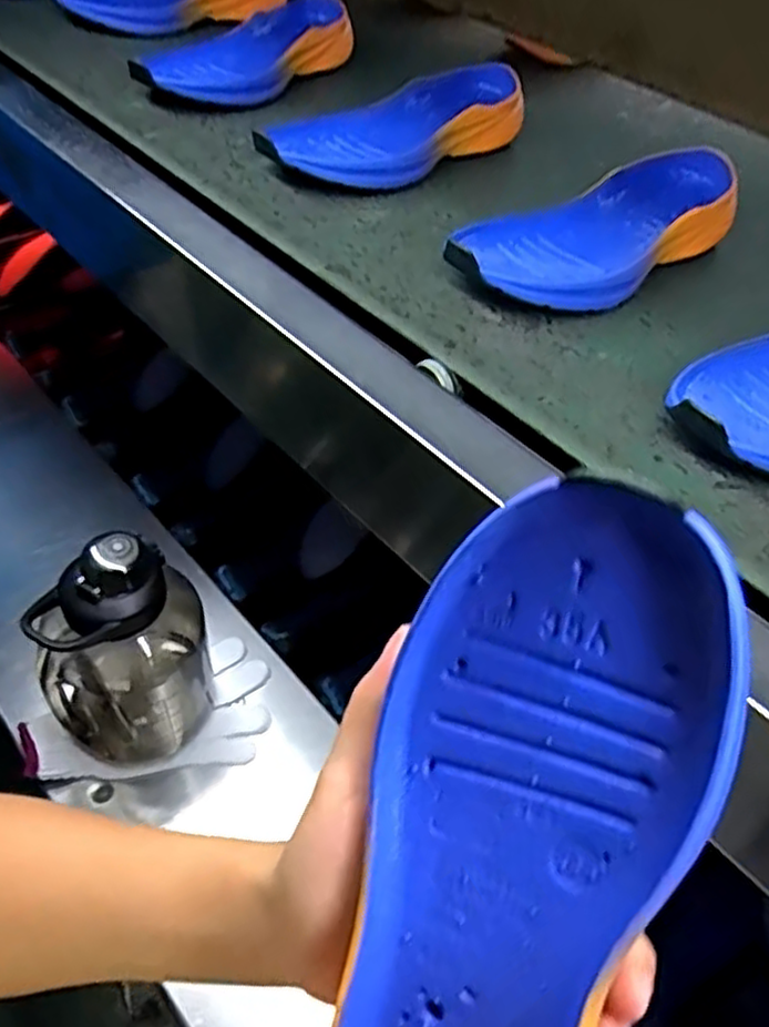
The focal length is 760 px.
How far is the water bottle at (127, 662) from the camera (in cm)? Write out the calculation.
Edge pixels: (116, 531), (116, 765)
Physical span: about 19.2 cm
Apparent span = 765 - 531 = 234 px
Depth = focal length * physical span / apparent span = 760 * 19.2 / 234 = 62.4 cm
